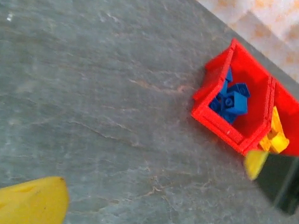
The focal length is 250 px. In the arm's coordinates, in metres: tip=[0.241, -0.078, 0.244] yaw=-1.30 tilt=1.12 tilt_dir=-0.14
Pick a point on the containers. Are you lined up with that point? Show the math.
Containers: pixel (219, 131)
Spot straight below the gripper: (45, 220)
Offset right in the image ≈ 0.229 m
Offset up in the image ≈ 0.143 m
Image right, in the arm's axes = (cos(yaw), sin(yaw)) = (cos(-1.30), sin(-1.30)) = (0.267, -0.964)
Image up, in the arm's axes = (-sin(yaw), cos(yaw)) = (0.964, 0.267)
Move = offset right * image right + offset up * image up = 0.229 * (0.267, -0.964) + 0.143 * (0.964, 0.267) = (0.199, -0.183) m
Target = tip + move = (0.241, -0.078) + (0.199, -0.183) = (0.440, -0.261) m
Distance to move = sqrt(0.199^2 + (-0.183)^2) = 0.270 m
Lined up (within 0.02 m)? 0.270 >= 0.02, so no
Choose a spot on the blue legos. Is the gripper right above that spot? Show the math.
Blue legos: pixel (230, 102)
Spot straight below the gripper: (45, 220)
Offset right in the image ≈ 0.246 m
Offset up in the image ≈ 0.196 m
Image right, in the arm's axes = (cos(yaw), sin(yaw)) = (cos(-1.30), sin(-1.30)) = (0.267, -0.964)
Image up, in the arm's axes = (-sin(yaw), cos(yaw)) = (0.964, 0.267)
Move = offset right * image right + offset up * image up = 0.246 * (0.267, -0.964) + 0.196 * (0.964, 0.267) = (0.255, -0.185) m
Target = tip + move = (0.241, -0.078) + (0.255, -0.185) = (0.496, -0.263) m
Distance to move = sqrt(0.255^2 + (-0.185)^2) = 0.315 m
Lined up (within 0.02 m)? 0.315 >= 0.02, so no
